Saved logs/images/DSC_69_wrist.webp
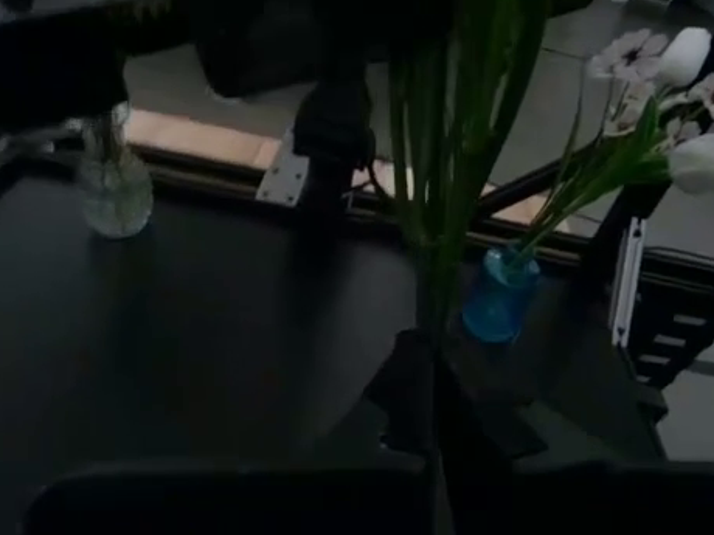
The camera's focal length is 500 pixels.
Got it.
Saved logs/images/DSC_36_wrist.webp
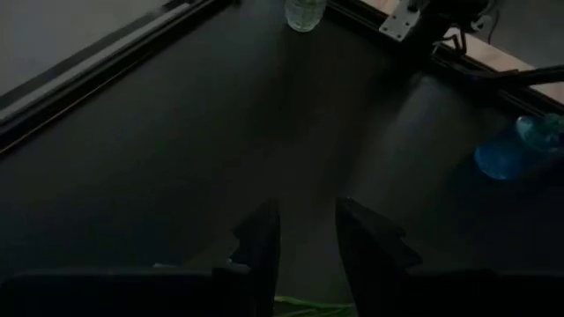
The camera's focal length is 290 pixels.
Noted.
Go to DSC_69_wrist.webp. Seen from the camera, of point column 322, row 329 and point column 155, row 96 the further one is point column 155, row 96.
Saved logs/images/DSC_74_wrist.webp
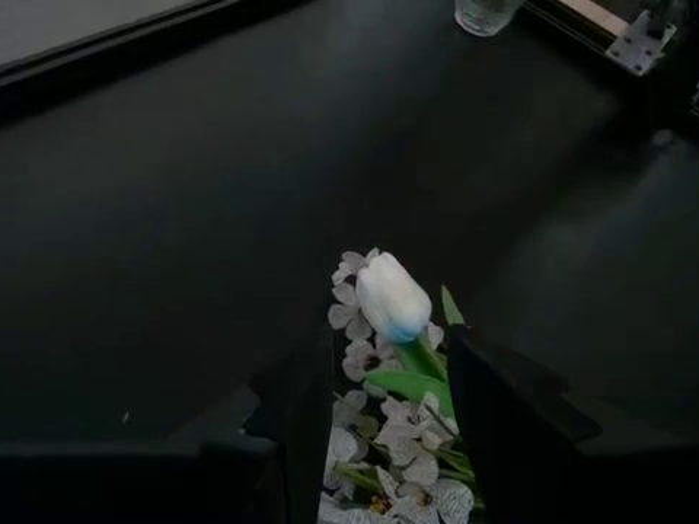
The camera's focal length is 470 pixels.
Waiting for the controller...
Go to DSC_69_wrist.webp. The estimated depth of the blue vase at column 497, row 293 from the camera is 47 cm.
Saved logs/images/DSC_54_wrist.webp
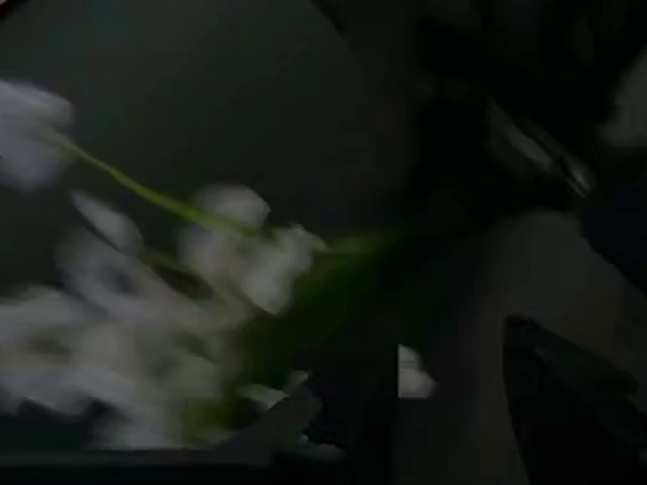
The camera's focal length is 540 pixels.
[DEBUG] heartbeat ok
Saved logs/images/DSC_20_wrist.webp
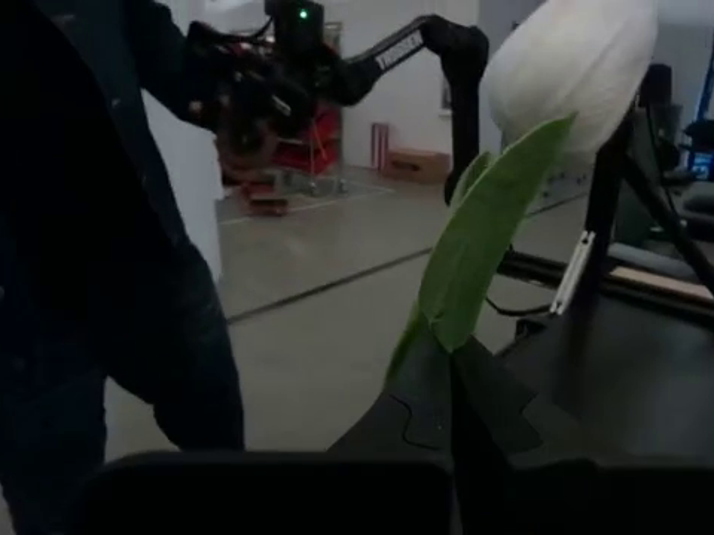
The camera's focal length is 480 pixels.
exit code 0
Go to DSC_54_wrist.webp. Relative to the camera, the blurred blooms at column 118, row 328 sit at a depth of 34 cm.
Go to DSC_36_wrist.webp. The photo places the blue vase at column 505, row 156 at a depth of 42 cm.
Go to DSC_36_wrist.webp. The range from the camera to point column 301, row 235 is 35 cm.
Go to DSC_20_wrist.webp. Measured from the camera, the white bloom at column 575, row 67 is 10 cm away.
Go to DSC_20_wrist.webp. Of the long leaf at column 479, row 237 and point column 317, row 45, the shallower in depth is the long leaf at column 479, row 237.
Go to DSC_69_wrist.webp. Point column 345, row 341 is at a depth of 50 cm.
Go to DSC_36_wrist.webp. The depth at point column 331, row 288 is 33 cm.
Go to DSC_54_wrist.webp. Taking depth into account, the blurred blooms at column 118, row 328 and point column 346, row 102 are 21 cm apart.
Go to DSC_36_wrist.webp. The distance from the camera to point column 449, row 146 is 46 cm.
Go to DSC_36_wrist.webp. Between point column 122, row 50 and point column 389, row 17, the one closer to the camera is point column 122, row 50.
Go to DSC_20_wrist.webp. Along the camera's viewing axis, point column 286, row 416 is 191 cm out.
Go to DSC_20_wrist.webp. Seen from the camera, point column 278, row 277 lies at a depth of 319 cm.
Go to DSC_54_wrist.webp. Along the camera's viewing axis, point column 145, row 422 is 32 cm out.
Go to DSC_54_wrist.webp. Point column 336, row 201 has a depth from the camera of 36 cm.
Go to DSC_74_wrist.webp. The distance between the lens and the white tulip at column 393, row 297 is 24 cm.
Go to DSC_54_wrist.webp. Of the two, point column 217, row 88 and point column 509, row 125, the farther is point column 217, row 88.
